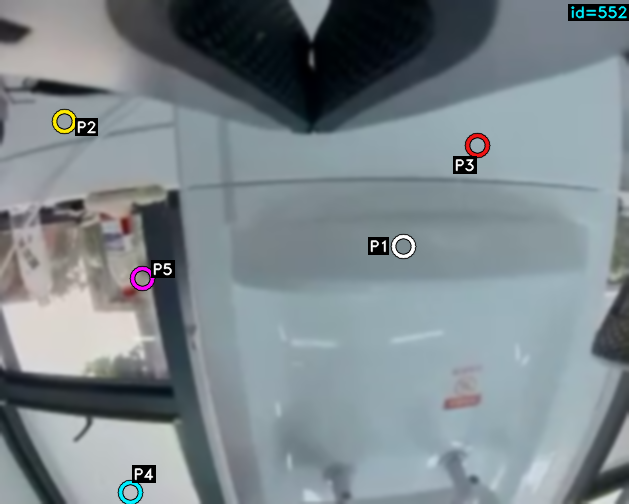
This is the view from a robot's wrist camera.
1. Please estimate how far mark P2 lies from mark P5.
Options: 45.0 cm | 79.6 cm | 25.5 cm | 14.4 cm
45.0 cm
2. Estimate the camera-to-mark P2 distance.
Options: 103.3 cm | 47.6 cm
47.6 cm
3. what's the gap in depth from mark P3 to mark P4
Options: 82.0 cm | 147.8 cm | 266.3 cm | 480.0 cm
82.0 cm
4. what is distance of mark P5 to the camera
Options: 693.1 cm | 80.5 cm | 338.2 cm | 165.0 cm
80.5 cm
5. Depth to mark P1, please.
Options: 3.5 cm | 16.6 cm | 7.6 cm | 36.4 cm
16.6 cm
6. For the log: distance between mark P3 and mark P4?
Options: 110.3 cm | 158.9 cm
158.9 cm
